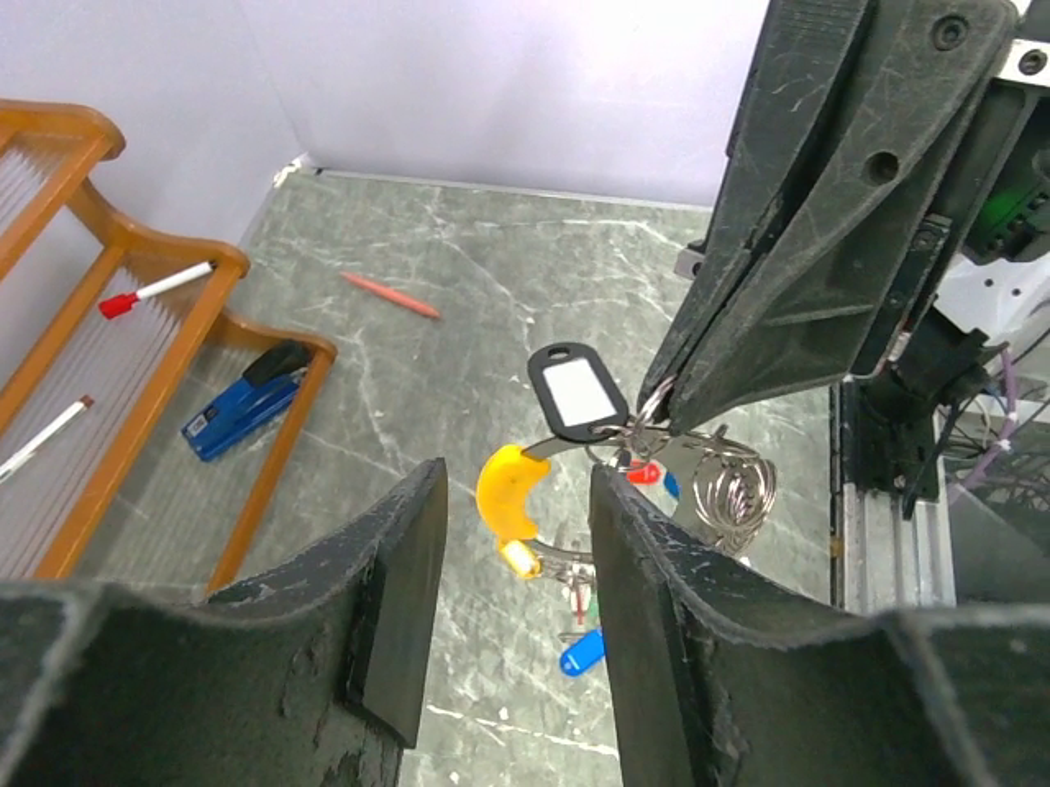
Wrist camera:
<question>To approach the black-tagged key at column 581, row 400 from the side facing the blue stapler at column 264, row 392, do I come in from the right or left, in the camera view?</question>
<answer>Left</answer>
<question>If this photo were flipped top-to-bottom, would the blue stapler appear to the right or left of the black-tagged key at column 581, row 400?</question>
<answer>Left</answer>
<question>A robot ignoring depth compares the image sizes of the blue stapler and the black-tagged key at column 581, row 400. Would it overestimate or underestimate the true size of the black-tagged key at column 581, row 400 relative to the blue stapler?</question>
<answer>Overestimate</answer>
